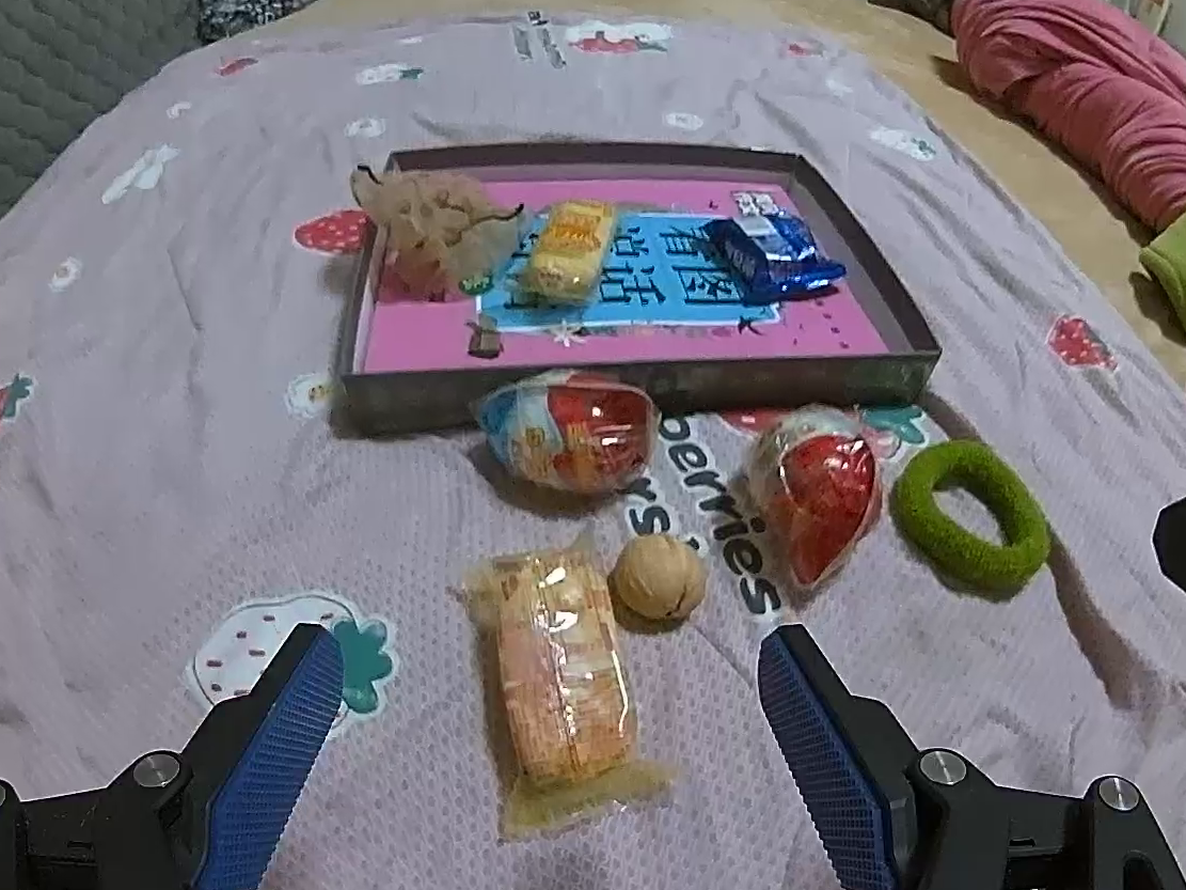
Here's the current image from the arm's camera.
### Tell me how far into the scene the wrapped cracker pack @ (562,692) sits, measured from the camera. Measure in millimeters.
197 millimeters

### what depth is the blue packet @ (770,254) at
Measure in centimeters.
35.8 centimeters

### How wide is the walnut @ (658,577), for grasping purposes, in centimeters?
3.4 centimeters

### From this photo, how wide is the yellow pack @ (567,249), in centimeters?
4.1 centimeters

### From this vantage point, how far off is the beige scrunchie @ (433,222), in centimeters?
34.3 centimeters

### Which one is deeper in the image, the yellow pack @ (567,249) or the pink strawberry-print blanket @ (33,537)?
the yellow pack

